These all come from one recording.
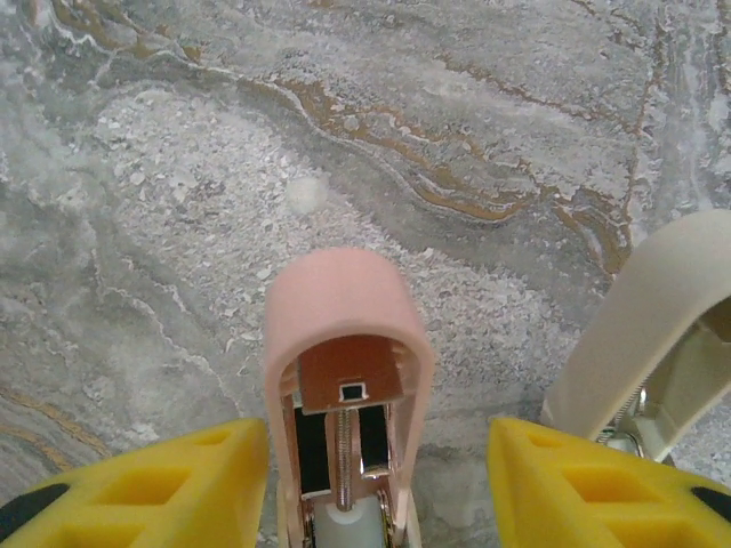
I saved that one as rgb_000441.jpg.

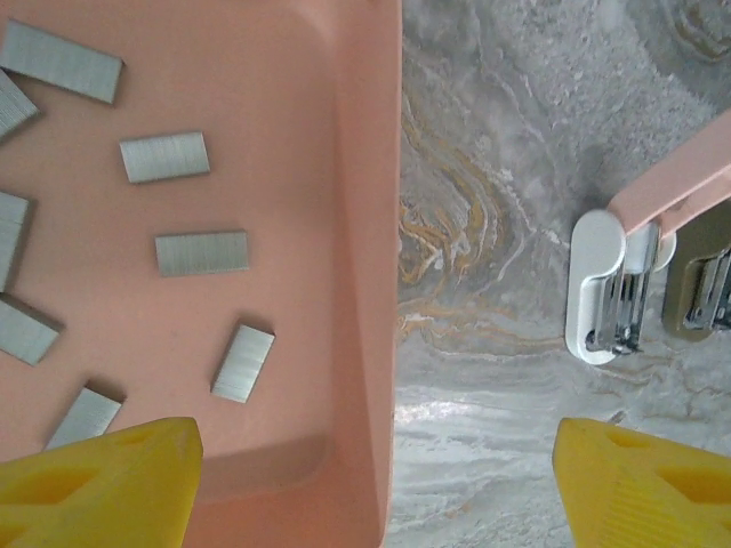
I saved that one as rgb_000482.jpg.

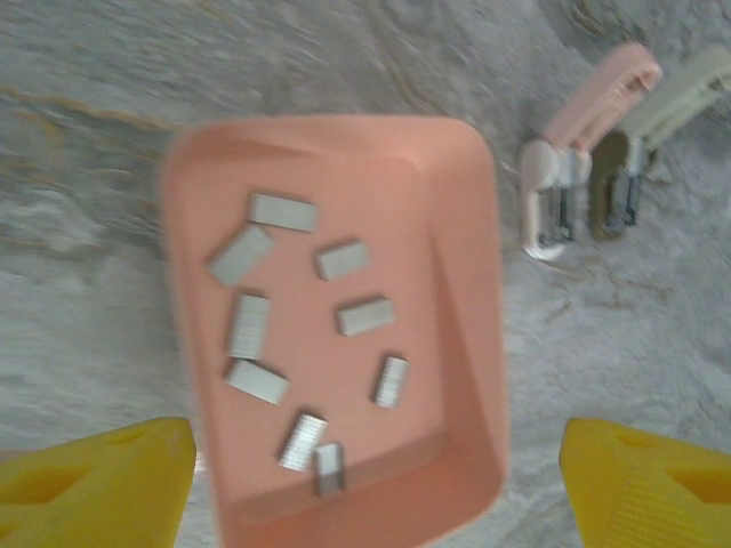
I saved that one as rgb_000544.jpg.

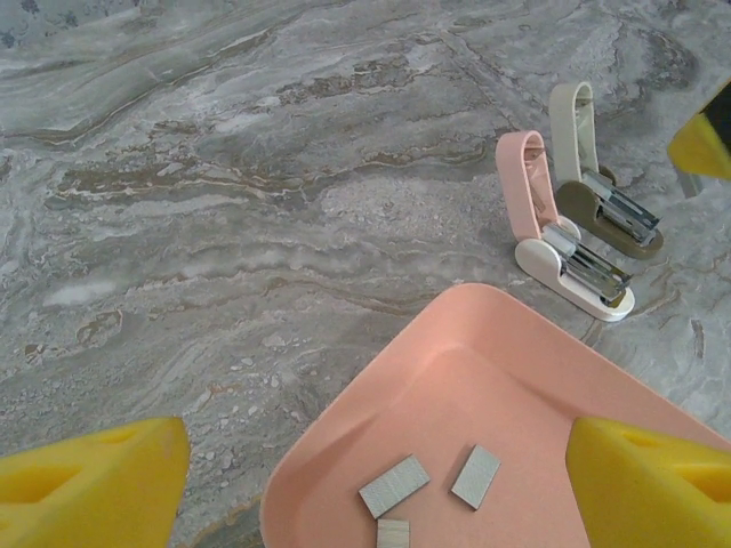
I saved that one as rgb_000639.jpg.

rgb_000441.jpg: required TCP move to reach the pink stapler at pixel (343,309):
left: 0.004 metres, up: 0.045 metres and back: 0.023 metres
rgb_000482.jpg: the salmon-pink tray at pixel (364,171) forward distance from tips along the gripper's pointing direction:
0.061 metres
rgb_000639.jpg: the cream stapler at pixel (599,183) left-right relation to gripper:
right
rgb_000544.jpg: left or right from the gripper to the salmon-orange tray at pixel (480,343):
right
